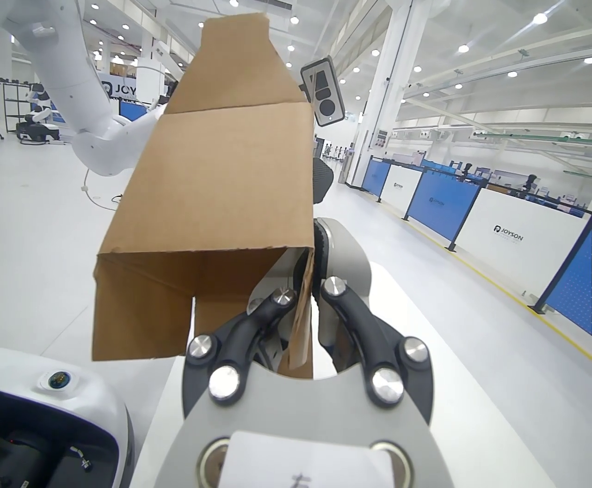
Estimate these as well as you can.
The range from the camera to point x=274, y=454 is 4 cm.
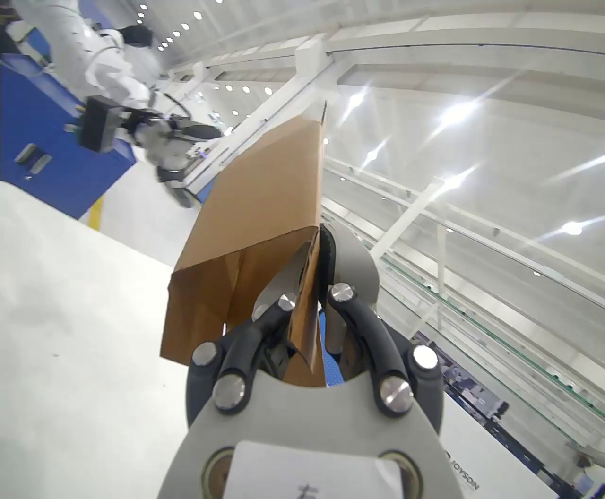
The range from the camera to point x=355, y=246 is 11 cm.
